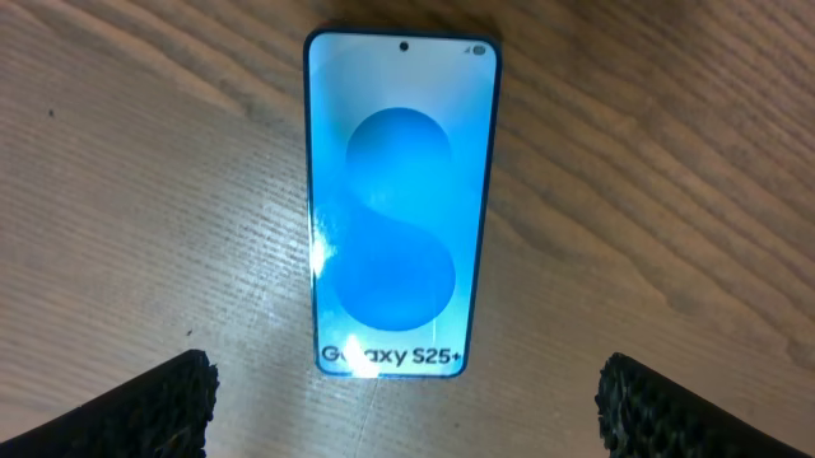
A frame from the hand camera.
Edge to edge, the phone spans 2.9 in.
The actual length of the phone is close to 6.1 in.
